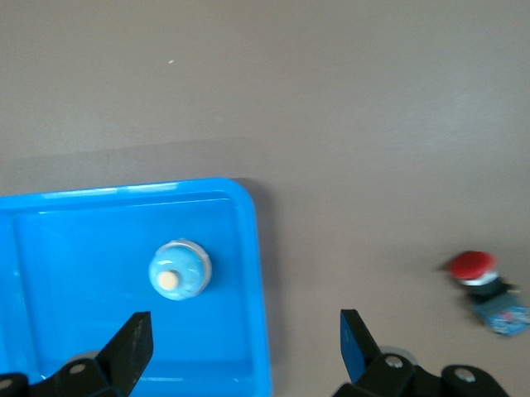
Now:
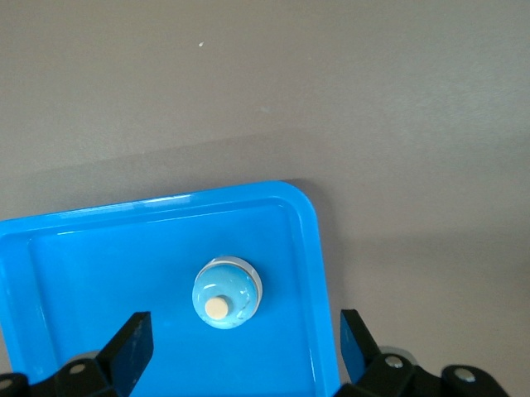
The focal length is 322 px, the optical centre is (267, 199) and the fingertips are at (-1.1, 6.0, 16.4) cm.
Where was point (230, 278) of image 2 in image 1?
[182, 257]
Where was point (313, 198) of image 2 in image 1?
[254, 195]
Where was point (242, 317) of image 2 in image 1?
[189, 290]
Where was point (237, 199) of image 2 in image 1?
[191, 191]
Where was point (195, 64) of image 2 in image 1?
[165, 78]
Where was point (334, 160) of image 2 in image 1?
[276, 164]
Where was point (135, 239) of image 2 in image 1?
[107, 220]
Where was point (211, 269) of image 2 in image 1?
[168, 248]
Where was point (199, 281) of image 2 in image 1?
[157, 257]
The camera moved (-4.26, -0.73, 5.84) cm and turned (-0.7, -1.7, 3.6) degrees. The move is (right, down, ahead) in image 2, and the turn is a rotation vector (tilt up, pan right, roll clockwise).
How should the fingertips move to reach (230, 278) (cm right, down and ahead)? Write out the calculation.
Same point in image 1: (182, 257)
Lens distortion: small
Without the rotation = (182, 257) rotated by (0.7, 1.7, -3.6) degrees = (196, 257)
Parallax in x = 196 - 230 = -34 px
Pixels from centre = 196 - 267 = -71 px
Depth = (focal length · move right - pixels from centre · move ahead) / parallax = (322 · (-4.26) - (-71) · 5.84) / (-34) = (-1371.72 - (-414.64)) / (-34) = -957.08 / (-34) = 28.1 cm
Right of the camera = (x - centre x) · depth / focal length = (230 - 267) · 28.1 / 322 = -3.2 cm
Down from the camera = (y - centre y) · depth / focal length = (278 - 199) · 28.1 / 322 = 6.9 cm
From the fingertips = (right, down, depth) - fingertips = (-3.2, 6.9, 28.1) - (-1.1, 6.0, 16.4) = (-2.1, 0.9, 11.7) cm
If I closed now, would that point be between the fingertips? no
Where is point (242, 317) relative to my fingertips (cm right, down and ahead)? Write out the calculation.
Same point in image 1: (189, 290)
Lens distortion: small
Without the rotation = (189, 290) rotated by (0.7, 1.7, -3.6) degrees = (205, 290)
Parallax in x = 205 - 242 = -37 px
Pixels from centre = 205 - 267 = -62 px
Depth = (focal length · move right - pixels from centre · move ahead) / parallax = (322 · (-4.26) - (-62) · 5.84) / (-37) = (-1371.72 - (-362.08)) / (-37) = -1009.64 / (-37) = 27.3 cm
Right of the camera = (x - centre x) · depth / focal length = (242 - 267) · 27.3 / 322 = -2.1 cm
Down from the camera = (y - centre y) · depth / focal length = (317 - 199) · 27.3 / 322 = 10.0 cm
From the fingertips = (right, down, depth) - fingertips = (-2.1, 10.0, 27.3) - (-1.1, 6.0, 16.4) = (-1.0, 4.0, 10.9) cm
If I closed now, would that point be between the fingertips? no
